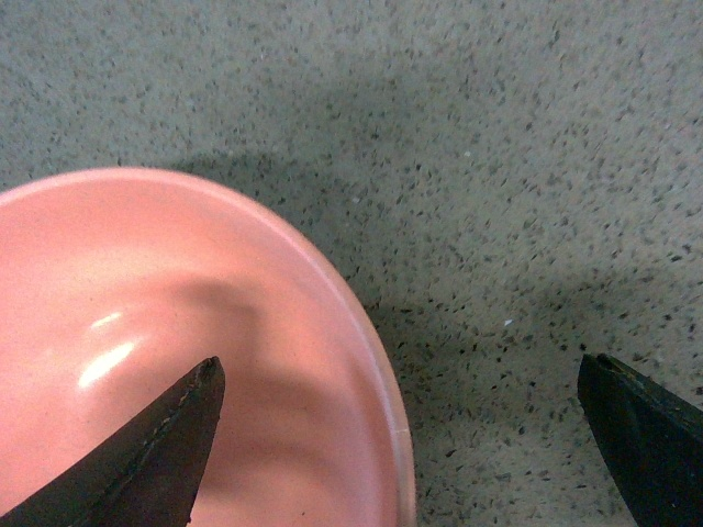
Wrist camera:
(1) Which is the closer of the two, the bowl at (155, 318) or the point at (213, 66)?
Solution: the bowl at (155, 318)
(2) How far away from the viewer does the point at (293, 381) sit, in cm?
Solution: 13.5 centimeters
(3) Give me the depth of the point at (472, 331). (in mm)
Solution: 135 millimeters
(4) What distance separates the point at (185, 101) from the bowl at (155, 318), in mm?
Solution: 92 millimeters
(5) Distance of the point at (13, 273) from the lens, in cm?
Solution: 11.6 centimeters
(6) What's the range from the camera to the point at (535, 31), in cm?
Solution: 16.0 centimeters
